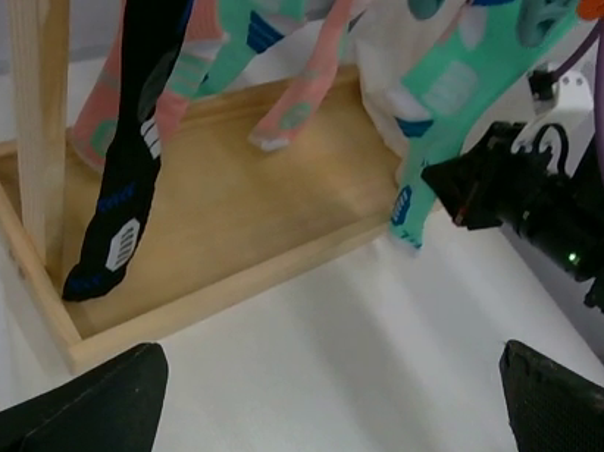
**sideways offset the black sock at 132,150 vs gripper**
Left 0.148 m

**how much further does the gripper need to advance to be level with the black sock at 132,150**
About 0.272 m

